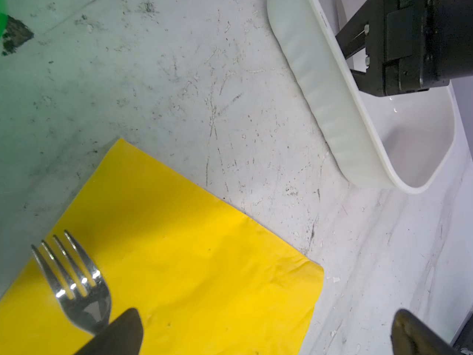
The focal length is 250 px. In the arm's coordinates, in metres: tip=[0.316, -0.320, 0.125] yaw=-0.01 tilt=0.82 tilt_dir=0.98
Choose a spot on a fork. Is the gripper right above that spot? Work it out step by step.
Fork: pixel (78, 290)
Spot straight below the gripper: (195, 283)
Gap right in the image ≈ -0.068 m
Gap up in the image ≈ 0.002 m
Image right, in the arm's axes = (cos(yaw), sin(yaw)) = (cos(-0.01), sin(-0.01)) = (1.000, -0.010)
Image up, in the arm's axes = (-sin(yaw), cos(yaw)) = (0.010, 1.000)
Move = gap right × image right + gap up × image up = -0.068 × (1.000, -0.010) + 0.002 × (0.010, 1.000) = (-0.068, 0.003) m
New position = tip + move = (0.316, -0.320) + (-0.068, 0.003) = (0.248, -0.317) m
Length of the move = √((-0.068)² + 0.003²) = 0.068 m
Lined up (within 0.02 m)? 0.068 ≥ 0.02, so no
